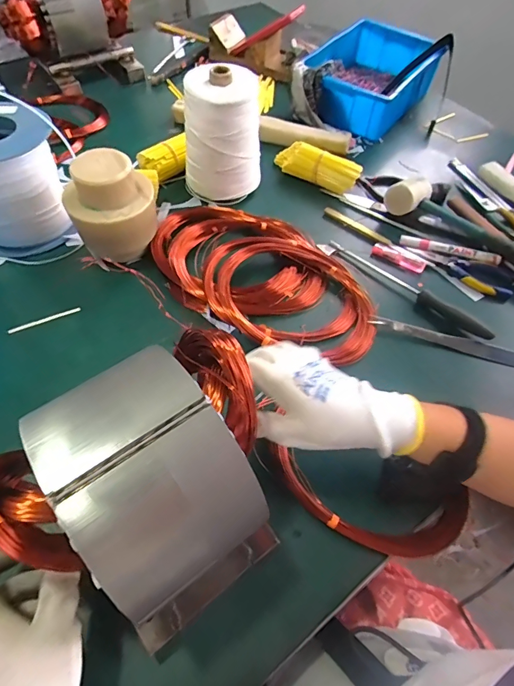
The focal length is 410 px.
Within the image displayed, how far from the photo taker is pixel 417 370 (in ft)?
1.716

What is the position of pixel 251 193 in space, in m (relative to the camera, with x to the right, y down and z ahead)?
(-0.009, -0.247, 0.679)

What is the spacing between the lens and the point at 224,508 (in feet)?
0.816

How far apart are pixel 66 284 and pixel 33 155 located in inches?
6.76

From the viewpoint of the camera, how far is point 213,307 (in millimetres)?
516

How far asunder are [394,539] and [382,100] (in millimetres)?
701

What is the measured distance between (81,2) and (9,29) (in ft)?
0.462

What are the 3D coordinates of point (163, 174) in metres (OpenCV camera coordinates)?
(-0.152, -0.274, 0.671)

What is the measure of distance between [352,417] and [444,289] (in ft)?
1.169

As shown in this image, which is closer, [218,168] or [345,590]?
[345,590]

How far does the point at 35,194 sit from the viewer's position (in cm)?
56.3

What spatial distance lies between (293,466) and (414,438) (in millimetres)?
141

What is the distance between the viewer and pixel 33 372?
480 mm

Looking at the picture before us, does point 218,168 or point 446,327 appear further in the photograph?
point 218,168

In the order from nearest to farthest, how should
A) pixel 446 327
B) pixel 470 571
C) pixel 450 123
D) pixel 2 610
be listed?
pixel 2 610, pixel 446 327, pixel 450 123, pixel 470 571

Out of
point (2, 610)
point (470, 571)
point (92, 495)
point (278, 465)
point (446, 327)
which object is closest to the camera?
point (92, 495)

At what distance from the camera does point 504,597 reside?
1.108 meters

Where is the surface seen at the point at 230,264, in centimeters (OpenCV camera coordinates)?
(-3.4, -9.9, 52.0)

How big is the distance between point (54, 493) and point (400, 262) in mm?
543

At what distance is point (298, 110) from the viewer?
77.8cm

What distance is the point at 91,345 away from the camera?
0.508 metres

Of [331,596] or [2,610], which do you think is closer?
[2,610]

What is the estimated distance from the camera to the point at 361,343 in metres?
0.526
